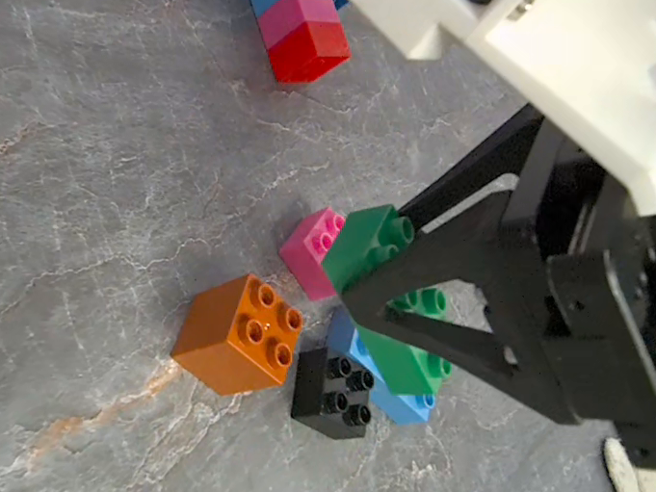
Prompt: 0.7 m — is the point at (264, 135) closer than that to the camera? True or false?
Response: true

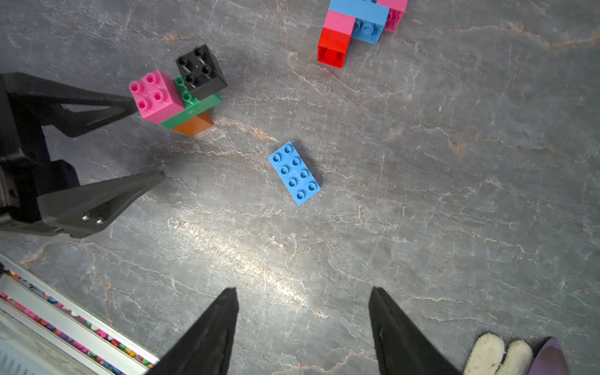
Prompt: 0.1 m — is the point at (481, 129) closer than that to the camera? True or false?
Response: false

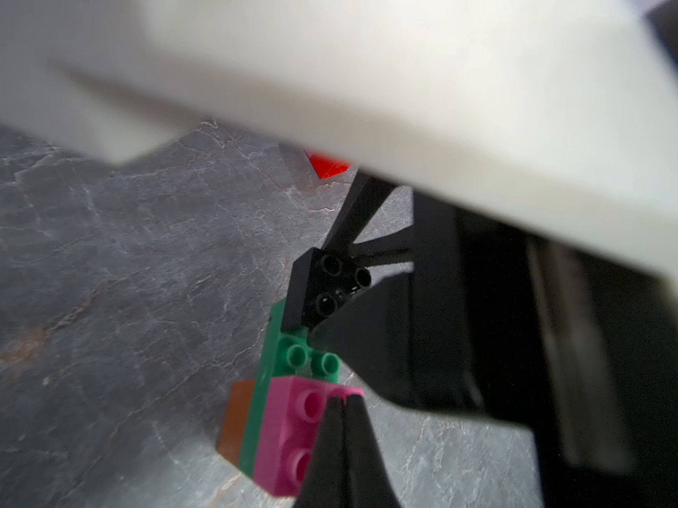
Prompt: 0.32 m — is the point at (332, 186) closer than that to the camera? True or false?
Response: true

